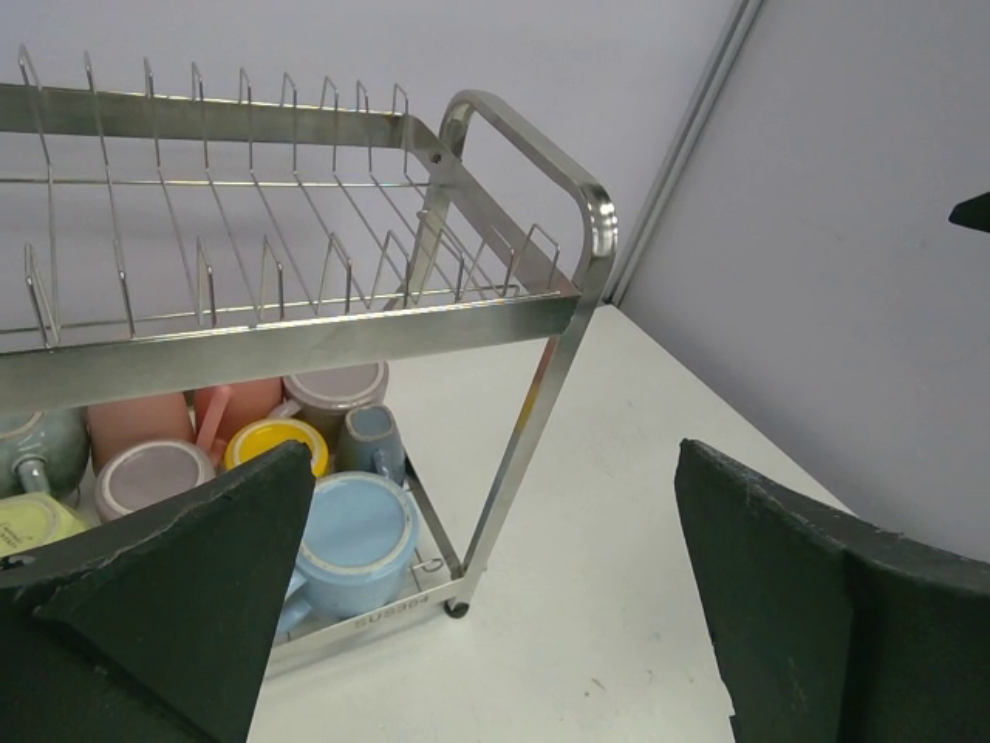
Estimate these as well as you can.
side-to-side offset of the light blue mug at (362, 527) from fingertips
Should be 106 millimeters left.

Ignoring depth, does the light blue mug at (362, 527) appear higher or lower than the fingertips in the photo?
The light blue mug at (362, 527) is lower in the photo.

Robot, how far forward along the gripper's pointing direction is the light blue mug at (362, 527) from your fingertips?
The light blue mug at (362, 527): 130 millimeters.

